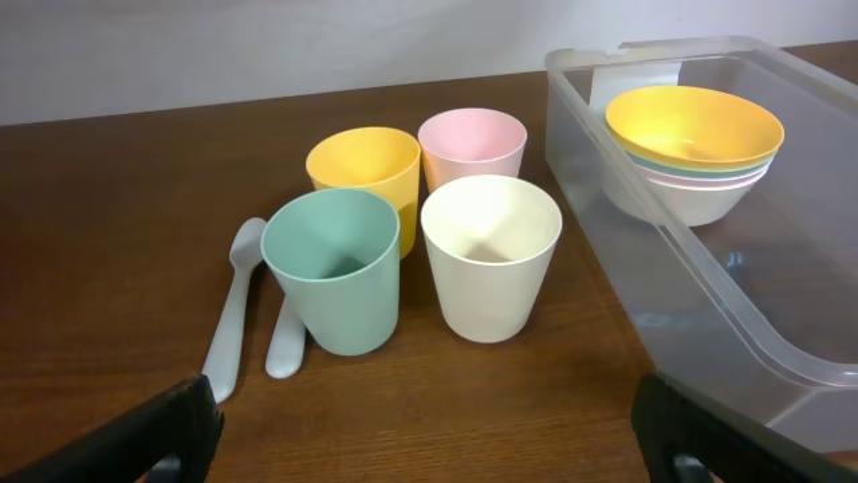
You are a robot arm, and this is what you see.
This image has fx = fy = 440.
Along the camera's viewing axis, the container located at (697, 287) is 20 cm out.
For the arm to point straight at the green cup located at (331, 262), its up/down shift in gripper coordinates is 7 cm down.
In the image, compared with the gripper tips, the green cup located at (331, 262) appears higher.
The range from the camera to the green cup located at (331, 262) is 29 cm.
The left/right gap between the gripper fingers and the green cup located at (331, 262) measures 7 cm left.
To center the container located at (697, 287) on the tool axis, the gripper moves 12 cm right and 3 cm down.
